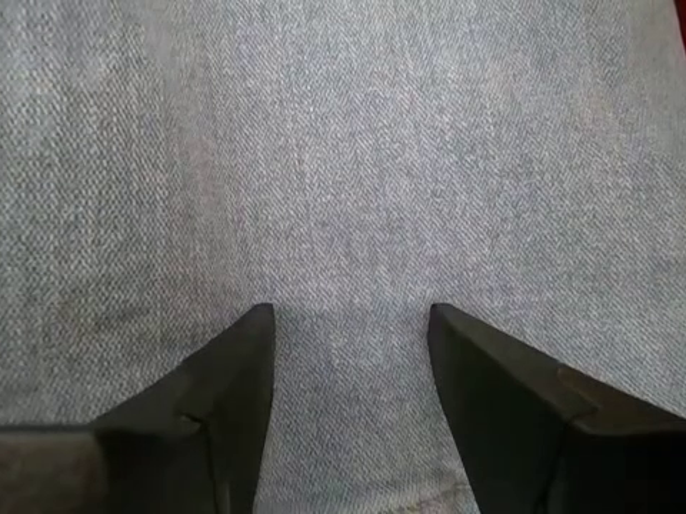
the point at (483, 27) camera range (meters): 0.130
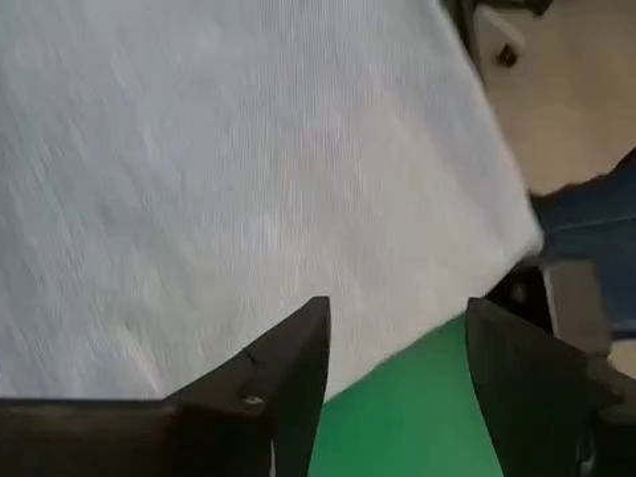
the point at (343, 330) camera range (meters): 0.212
